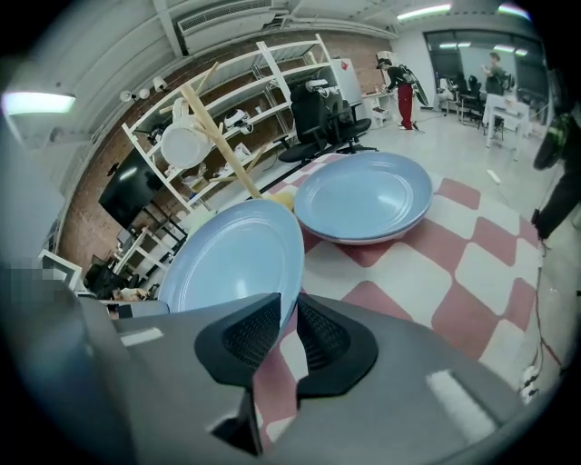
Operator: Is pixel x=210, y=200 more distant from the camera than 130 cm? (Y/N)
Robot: Y
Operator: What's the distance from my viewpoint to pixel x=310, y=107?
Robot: 1.291 m
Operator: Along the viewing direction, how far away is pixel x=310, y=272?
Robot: 0.197 m
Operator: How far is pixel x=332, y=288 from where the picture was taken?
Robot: 0.166 m
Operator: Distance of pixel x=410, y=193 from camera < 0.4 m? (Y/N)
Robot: Y
